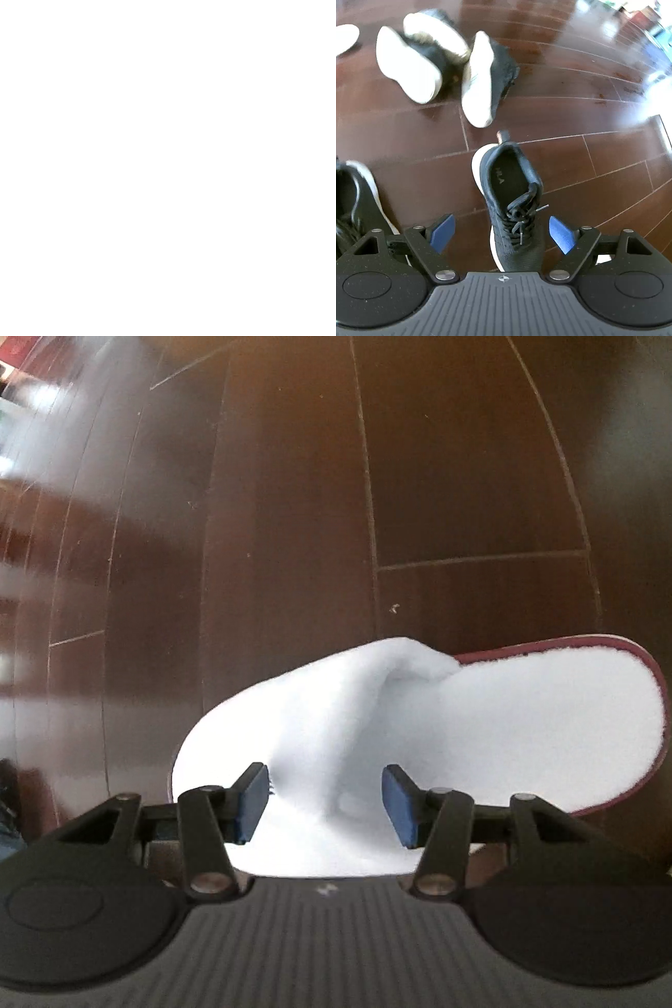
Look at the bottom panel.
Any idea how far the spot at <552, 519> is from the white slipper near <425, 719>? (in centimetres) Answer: approximately 13.7 cm
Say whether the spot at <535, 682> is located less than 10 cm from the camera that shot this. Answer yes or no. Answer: no
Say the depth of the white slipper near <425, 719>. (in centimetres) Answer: approximately 18.4 cm
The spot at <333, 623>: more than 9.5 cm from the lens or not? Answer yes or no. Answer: yes
